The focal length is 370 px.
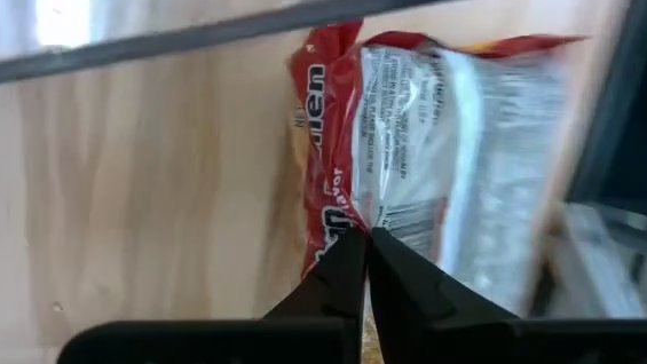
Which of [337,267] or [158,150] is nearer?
[337,267]

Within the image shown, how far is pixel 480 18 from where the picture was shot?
15.9 cm

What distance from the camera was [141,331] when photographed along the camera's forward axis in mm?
35

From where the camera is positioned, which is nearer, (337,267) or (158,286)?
(337,267)

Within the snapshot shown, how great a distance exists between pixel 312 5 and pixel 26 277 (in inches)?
5.28

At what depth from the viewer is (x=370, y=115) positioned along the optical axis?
0.11 m

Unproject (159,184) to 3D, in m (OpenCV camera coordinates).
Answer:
(-0.057, 0.001, 0.131)

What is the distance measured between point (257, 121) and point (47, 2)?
69mm

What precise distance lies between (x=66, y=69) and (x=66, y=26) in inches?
0.48

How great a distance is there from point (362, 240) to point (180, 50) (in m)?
0.09

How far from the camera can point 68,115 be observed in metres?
0.12

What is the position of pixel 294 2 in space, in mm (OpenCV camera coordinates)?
(-10, -63, 129)

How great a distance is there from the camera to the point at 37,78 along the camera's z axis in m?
0.11

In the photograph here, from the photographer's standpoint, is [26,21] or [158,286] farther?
[158,286]

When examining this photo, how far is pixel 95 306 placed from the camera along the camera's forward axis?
5.32 inches

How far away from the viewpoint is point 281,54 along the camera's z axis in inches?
5.23

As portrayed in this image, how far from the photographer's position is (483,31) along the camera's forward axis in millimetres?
162

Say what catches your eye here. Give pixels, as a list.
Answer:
- red packet (419, 143)
